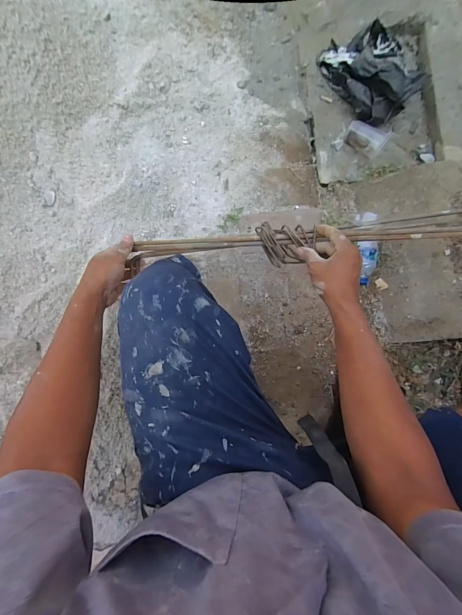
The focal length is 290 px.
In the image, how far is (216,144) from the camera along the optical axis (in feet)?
2.308

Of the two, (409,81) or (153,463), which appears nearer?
(153,463)

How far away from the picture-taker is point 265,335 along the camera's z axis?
677mm

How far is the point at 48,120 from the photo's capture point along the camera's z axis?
0.652 metres

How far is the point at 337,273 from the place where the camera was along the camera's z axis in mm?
425

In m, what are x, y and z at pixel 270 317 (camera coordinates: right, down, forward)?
(0.091, 0.023, 0.681)

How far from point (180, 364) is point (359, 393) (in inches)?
9.04

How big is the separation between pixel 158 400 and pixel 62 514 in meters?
0.129

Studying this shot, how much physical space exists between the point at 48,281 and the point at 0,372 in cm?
20.6

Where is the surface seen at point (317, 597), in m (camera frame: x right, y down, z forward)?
(0.053, 0.179, 0.182)

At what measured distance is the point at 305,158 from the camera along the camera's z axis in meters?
0.719

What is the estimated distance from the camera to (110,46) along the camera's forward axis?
2.221ft

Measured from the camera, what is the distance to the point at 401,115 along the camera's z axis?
72.9 centimetres

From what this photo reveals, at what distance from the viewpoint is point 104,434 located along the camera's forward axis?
1.897 ft

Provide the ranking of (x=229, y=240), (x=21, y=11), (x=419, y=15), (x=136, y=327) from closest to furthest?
1. (x=136, y=327)
2. (x=229, y=240)
3. (x=21, y=11)
4. (x=419, y=15)

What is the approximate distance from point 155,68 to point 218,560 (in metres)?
0.883

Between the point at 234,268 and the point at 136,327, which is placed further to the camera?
the point at 234,268

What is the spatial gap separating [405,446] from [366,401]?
6.0cm

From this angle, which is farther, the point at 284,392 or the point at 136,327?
the point at 284,392

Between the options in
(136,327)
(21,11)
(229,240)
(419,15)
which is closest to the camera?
(136,327)

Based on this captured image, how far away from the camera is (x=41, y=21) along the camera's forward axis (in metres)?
0.612

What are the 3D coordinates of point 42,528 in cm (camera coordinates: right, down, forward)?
(-14.9, 17.5, 23.3)

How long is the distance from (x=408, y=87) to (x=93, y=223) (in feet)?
2.415
